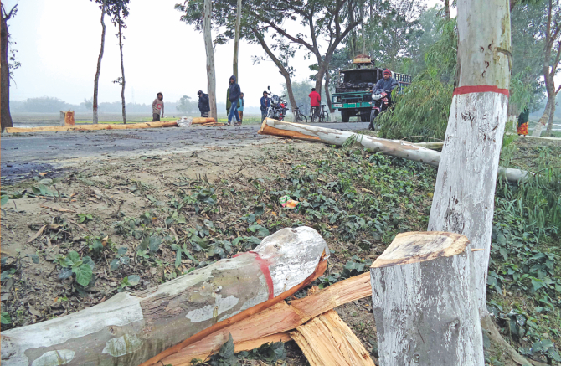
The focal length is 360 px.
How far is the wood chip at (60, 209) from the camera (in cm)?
298.9
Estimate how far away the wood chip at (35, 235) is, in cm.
262.7
